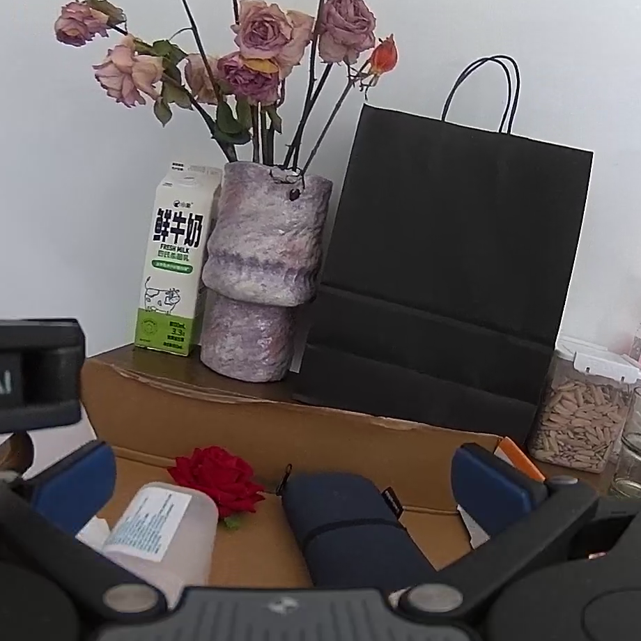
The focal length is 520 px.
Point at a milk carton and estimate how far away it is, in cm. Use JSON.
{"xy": [170, 309], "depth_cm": 62.1}
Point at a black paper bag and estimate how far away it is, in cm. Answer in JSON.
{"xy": [437, 312], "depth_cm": 51.0}
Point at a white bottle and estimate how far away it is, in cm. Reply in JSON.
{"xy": [162, 538], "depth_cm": 18.6}
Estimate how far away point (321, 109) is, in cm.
59.0
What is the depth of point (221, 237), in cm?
56.5
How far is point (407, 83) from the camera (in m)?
0.580
